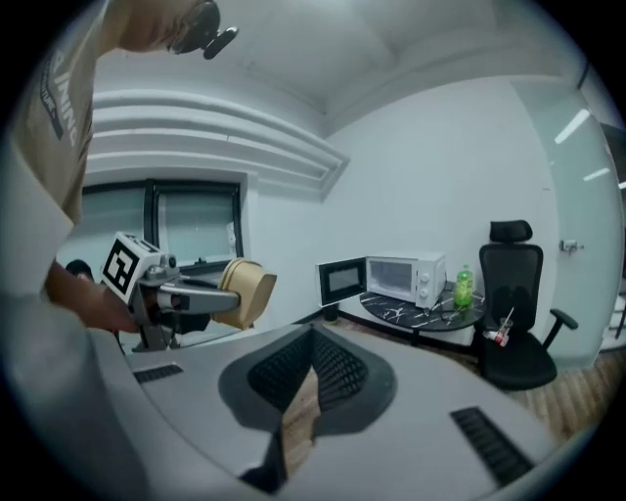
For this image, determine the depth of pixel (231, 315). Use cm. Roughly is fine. 19
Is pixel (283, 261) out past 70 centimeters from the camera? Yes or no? yes
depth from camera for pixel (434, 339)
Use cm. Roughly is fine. 104
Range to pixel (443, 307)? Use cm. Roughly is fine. 56
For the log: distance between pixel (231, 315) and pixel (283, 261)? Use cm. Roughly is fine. 146
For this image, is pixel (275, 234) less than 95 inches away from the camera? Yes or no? yes
